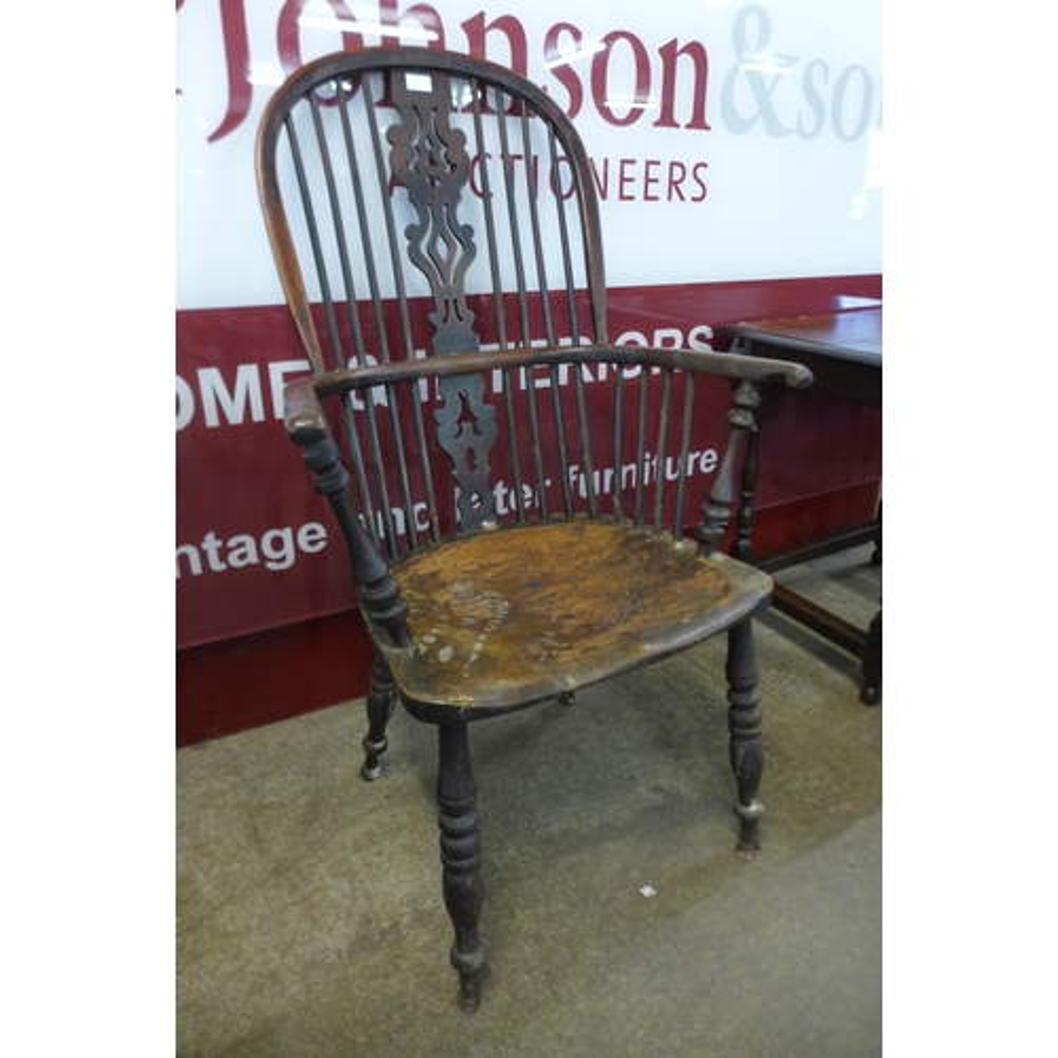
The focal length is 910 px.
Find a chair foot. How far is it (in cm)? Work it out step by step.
Pixel: (460, 858)
Endpoints: (451, 724), (470, 1012)
Size in the image = sqrt((470 - 451)^2 + (1012 - 724)^2) = 289 px
Real size ≈ 32.8 cm
Depth = focal length * real size / size in the image = 910 * 32.8 / 289 = 103.3 cm
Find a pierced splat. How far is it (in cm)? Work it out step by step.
Pixel: (445, 271)
Endpoints: (415, 77), (479, 525)
Size in the image = sqrt((479 - 415)^2 + (525 - 77)^2) = 453 px
Real size ≈ 63.8 cm
Depth = focal length * real size / size in the image = 910 * 63.8 / 453 = 128.2 cm
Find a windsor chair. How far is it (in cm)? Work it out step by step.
Pixel: (494, 422)
Endpoints: (384, 49), (739, 853)
Size in the image = sqrt((739 - 384)^2 + (853 - 49)^2) = 879 px
Real size ≈ 124.4 cm
Depth = focal length * real size / size in the image = 910 * 124.4 / 879 = 128.8 cm
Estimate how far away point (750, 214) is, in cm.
164.6
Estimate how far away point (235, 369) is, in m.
1.30
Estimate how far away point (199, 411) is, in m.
1.30
